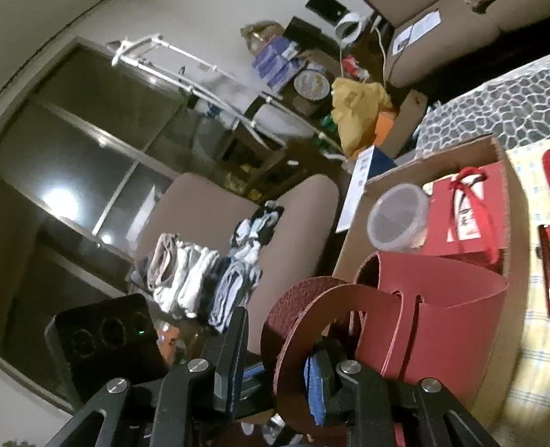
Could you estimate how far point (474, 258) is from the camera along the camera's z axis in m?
0.241

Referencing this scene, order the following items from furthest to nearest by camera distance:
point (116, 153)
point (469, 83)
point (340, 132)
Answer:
1. point (116, 153)
2. point (340, 132)
3. point (469, 83)

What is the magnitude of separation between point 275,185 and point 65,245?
2142 millimetres

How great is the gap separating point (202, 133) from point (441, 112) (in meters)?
1.509

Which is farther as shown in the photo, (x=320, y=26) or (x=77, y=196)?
(x=320, y=26)

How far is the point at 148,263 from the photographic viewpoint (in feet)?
3.048

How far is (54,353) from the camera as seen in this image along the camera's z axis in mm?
108

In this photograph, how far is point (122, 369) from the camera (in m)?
0.140

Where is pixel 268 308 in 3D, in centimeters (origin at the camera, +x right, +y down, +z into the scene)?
(-2.1, 27.7, 84.7)

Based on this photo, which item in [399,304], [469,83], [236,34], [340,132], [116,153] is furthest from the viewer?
[236,34]

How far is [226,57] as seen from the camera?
1750 mm

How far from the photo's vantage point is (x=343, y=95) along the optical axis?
102.3 cm

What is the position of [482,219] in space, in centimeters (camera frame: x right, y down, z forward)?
(22.9, -1.0, 23.4)

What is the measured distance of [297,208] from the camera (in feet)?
3.394

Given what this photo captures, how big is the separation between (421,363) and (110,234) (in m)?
1.688

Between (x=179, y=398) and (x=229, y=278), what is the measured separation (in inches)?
34.98

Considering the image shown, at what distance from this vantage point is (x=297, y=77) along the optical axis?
1.605m

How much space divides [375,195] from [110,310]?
0.418 metres

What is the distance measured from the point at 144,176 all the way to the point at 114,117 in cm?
49.7

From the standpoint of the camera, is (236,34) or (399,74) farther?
(236,34)

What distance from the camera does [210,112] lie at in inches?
52.11

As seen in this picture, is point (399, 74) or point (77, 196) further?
point (77, 196)

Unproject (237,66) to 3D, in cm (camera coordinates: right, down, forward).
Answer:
(-27.3, -119.6, 177.7)
